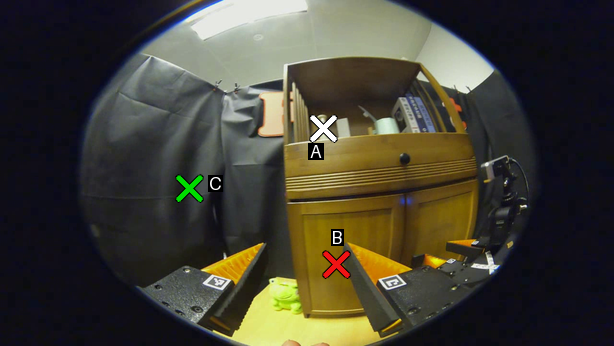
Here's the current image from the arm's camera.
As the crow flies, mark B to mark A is 54 centimetres.
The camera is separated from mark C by 43 centimetres.
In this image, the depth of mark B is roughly 30 centimetres.
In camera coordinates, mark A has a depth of 60 centimetres.
